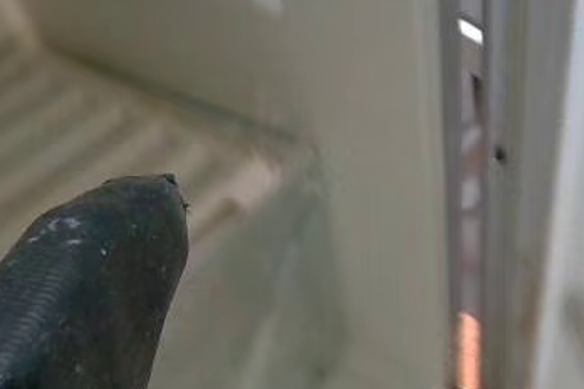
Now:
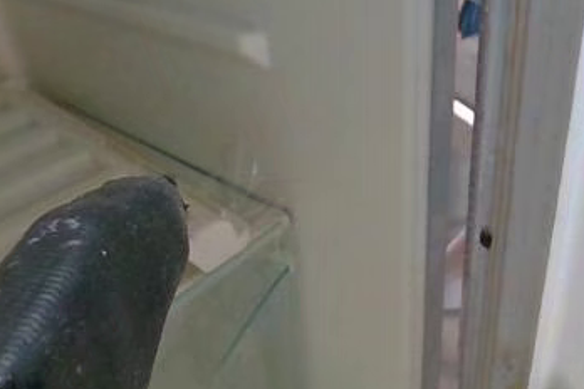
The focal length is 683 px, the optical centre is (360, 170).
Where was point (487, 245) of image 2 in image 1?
[501, 162]
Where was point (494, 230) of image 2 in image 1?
[507, 148]
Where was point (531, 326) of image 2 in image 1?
[545, 227]
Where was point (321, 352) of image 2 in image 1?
[352, 268]
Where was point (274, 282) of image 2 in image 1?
[304, 209]
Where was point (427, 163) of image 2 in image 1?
[440, 90]
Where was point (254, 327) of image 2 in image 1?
[290, 252]
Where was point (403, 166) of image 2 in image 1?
[418, 95]
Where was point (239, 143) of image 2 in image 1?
[258, 84]
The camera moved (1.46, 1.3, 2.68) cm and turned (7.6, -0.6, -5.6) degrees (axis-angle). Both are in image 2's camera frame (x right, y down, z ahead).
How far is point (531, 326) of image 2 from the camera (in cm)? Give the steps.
In image 1: (545, 227)
Lens distortion: small
With the camera's turn undone = (545, 227) rotated by (-7.6, 0.6, 5.6) degrees = (546, 339)
Parallax in x = 546 − 531 = 15 px
Pixels from centre = 546 − 360 = 186 px
Depth = (focal length × move right − pixels from centre × move ahead) / parallax = (683 × 1.46 − 186 × 2.68) / 15 = (997.18 − 498.48) / 15 = 498.7 / 15 = 33.2 cm
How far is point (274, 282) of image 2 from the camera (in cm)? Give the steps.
In image 1: (304, 209)
Lens distortion: small
With the camera's turn undone = (304, 209) rotated by (-7.6, 0.6, 5.6) degrees = (302, 295)
Parallax in x = 302 − 274 = 28 px
Pixels from centre = 302 − 360 = -58 px
Depth = (focal length × move right − pixels from centre × move ahead) / parallax = (683 × 1.46 − (-58) × 2.68) / 28 = (997.18 − (-155.44)) / 28 = 1152.62 / 28 = 41.2 cm
